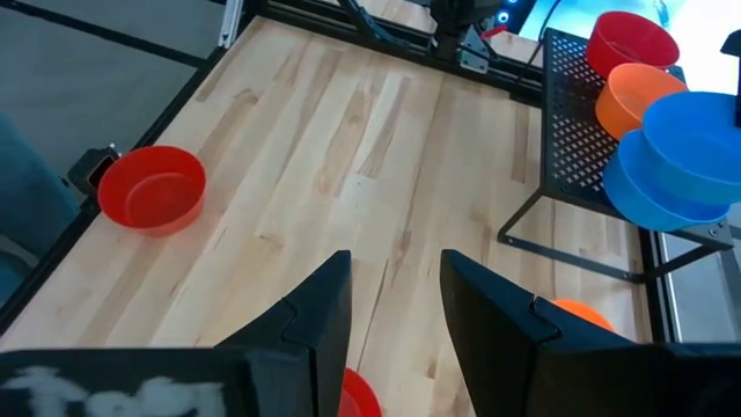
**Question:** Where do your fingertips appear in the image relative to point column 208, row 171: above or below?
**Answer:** below

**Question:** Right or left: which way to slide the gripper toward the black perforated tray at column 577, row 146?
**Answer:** right

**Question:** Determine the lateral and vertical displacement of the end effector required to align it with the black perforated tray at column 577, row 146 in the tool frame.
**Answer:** right by 0.242 m / down by 0.037 m

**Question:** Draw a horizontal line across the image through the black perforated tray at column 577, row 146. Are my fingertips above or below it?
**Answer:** below

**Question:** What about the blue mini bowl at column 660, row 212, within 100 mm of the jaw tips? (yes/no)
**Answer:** no

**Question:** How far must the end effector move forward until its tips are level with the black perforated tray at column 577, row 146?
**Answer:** 0.356 m

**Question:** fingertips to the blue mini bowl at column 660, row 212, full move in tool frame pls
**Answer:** right by 0.264 m / down by 0.074 m / forward by 0.232 m

